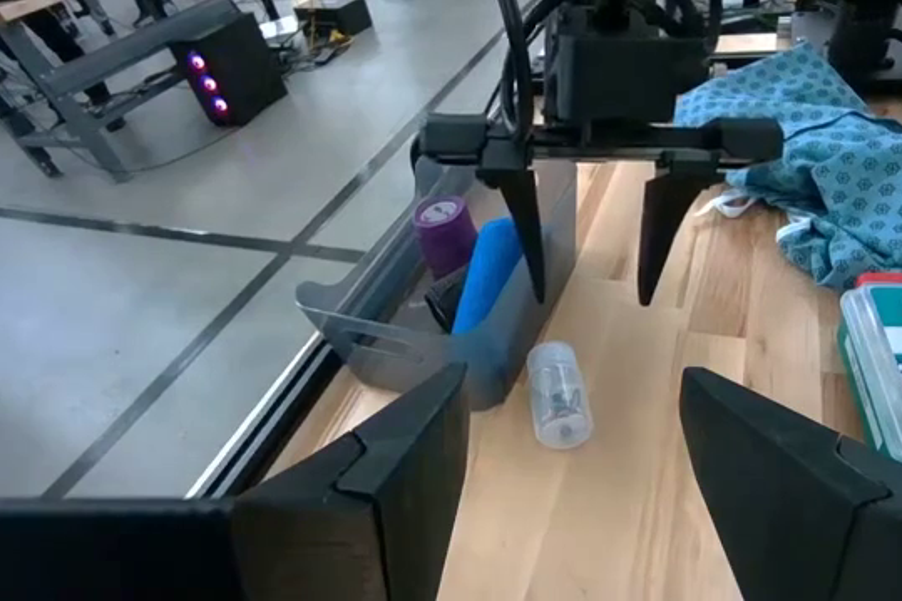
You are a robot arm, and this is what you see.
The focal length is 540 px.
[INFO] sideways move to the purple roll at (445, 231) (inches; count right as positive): -2.9
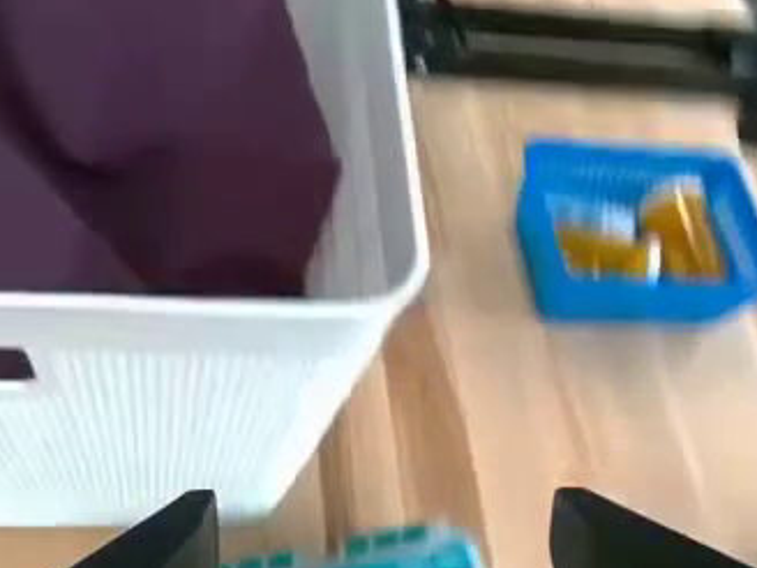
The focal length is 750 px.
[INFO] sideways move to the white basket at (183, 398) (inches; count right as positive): -2.3
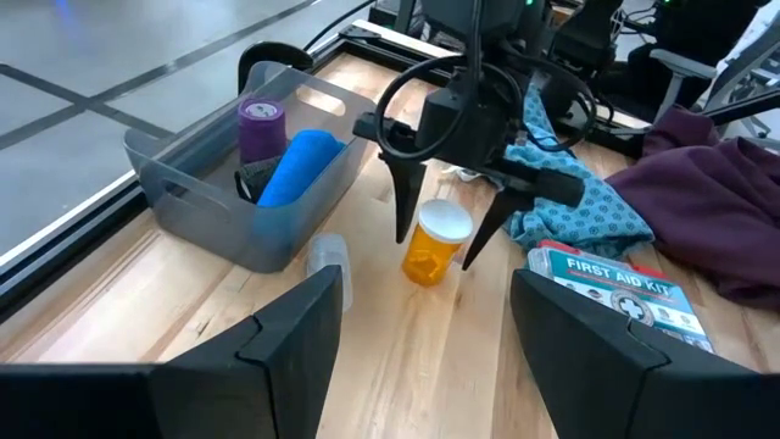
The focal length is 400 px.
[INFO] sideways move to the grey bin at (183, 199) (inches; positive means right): -6.3
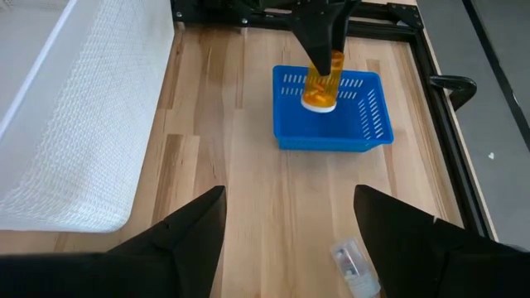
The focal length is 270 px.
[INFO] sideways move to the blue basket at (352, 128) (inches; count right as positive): 4.4
